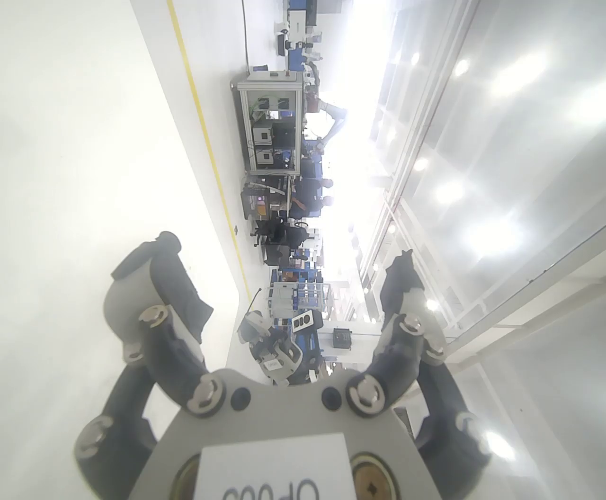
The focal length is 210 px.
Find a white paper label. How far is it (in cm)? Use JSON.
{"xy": [310, 468], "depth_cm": 5.3}
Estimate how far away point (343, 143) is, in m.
6.265
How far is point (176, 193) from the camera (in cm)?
44.2
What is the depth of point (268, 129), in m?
2.899
